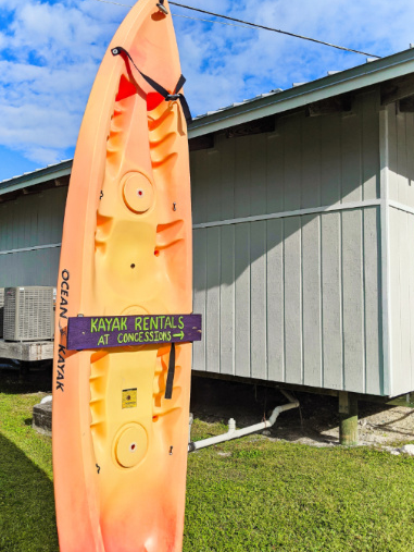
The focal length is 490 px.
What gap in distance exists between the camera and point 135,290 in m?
3.23

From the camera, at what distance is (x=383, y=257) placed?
5.80m

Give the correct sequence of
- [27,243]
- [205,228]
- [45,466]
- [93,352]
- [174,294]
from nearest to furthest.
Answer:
1. [93,352]
2. [174,294]
3. [45,466]
4. [205,228]
5. [27,243]

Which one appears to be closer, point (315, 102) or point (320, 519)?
point (320, 519)

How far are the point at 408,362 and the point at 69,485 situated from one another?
15.8 feet

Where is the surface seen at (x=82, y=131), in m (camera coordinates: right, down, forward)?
(-0.76, -0.87, 2.92)

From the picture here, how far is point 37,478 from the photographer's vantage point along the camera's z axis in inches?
186

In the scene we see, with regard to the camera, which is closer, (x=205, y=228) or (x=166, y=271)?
(x=166, y=271)

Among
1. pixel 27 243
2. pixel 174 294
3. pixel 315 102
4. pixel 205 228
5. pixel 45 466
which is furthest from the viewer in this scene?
pixel 27 243

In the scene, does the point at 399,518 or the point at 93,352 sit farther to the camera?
the point at 399,518

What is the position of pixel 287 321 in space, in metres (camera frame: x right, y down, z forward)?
(1.08, 0.61, 6.68)

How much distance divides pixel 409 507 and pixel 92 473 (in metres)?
2.92

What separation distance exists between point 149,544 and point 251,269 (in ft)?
14.7

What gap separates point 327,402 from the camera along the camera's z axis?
27.3 ft

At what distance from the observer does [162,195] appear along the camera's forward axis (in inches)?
139

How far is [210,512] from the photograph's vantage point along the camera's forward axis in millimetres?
4090

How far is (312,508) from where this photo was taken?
418 centimetres

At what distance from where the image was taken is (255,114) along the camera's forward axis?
6.03 meters

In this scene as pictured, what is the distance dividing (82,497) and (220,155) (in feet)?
19.1

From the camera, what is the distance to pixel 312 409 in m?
8.09

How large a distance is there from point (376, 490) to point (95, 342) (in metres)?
3.28

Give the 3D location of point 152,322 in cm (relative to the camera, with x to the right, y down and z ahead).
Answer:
(-34, 29, 308)

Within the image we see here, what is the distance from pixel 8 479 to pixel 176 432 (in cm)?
223
